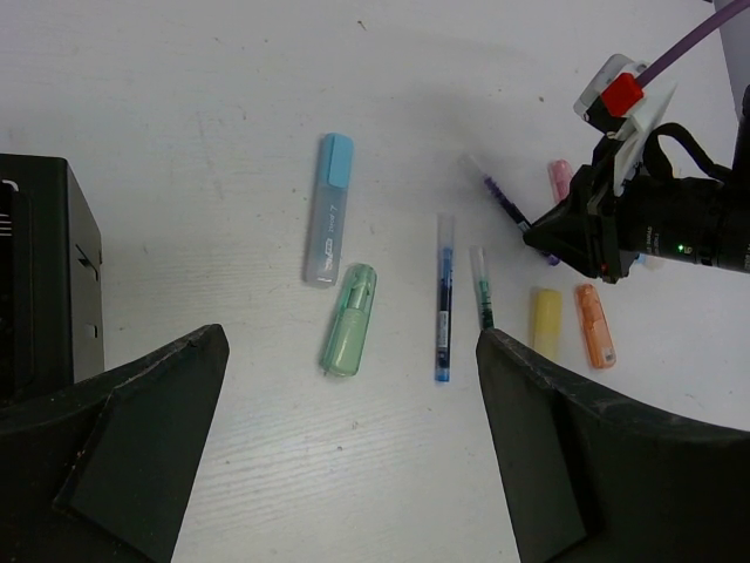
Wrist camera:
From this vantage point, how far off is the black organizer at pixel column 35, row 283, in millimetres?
160 millimetres
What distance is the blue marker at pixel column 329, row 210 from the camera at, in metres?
0.341 metres
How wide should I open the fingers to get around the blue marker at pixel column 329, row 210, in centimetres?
2.5 centimetres
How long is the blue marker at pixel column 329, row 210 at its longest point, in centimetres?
11.6 centimetres
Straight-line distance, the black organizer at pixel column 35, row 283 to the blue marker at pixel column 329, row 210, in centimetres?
21.0 centimetres
